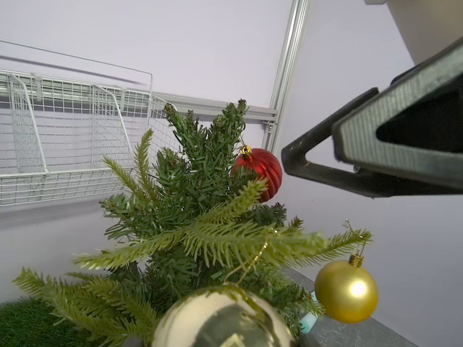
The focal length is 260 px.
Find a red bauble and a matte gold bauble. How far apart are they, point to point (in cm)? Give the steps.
Red bauble: at (255, 158), depth ≈ 26.8 cm
Matte gold bauble: at (346, 291), depth ≈ 24.8 cm
Difference in the image plane ≈ 15.0 cm
Depth difference = 26.8 − 24.8 = 2.0 cm
Distance = √(difference in the image plane² + depth difference²) = √(15.0² + 2.0²) = 15.1 cm
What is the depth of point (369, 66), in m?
0.630
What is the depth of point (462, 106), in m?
0.093
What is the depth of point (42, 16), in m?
0.359
